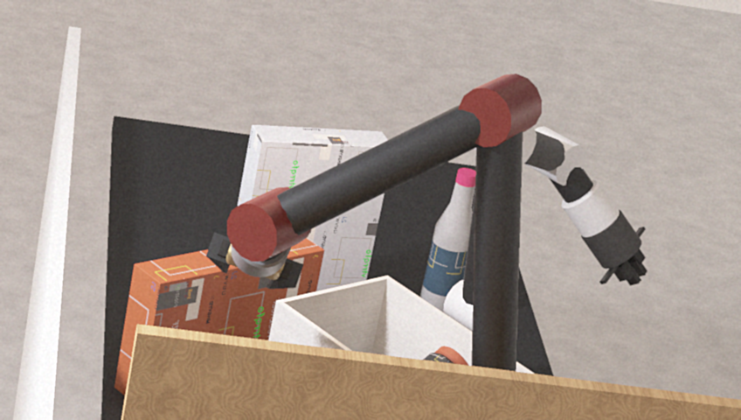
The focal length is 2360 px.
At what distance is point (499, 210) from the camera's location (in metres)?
2.696

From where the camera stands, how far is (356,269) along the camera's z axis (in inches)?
135.13

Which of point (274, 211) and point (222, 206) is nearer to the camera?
point (274, 211)

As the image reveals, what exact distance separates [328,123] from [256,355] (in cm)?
390.0

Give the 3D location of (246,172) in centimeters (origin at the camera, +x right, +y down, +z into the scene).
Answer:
(-17.6, -5.3, 335.4)

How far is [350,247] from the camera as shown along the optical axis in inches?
134.37

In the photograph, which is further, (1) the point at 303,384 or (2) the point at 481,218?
(2) the point at 481,218

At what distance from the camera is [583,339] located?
215.43 inches

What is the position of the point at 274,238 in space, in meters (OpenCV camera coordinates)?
(-0.108, 0.032, 2.648)

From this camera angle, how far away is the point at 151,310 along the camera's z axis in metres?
3.072

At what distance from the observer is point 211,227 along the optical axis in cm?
367.5

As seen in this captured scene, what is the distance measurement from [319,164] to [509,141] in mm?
702

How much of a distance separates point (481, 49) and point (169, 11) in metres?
0.956

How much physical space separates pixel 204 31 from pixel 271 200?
4215 millimetres

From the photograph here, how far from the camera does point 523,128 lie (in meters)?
2.680

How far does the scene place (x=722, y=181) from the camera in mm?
6529
